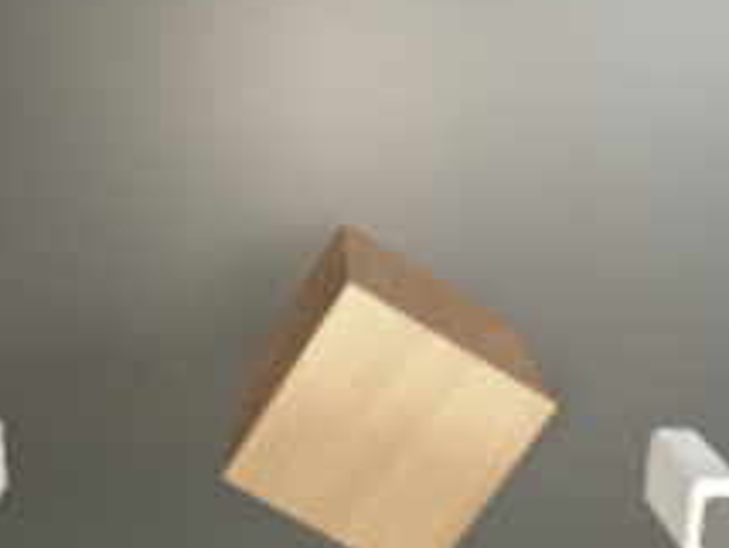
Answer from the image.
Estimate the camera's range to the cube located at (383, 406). 12.0 centimeters
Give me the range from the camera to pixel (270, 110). 14.1 centimeters
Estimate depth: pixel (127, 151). 14.2 centimeters
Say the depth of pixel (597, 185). 14.9 centimeters
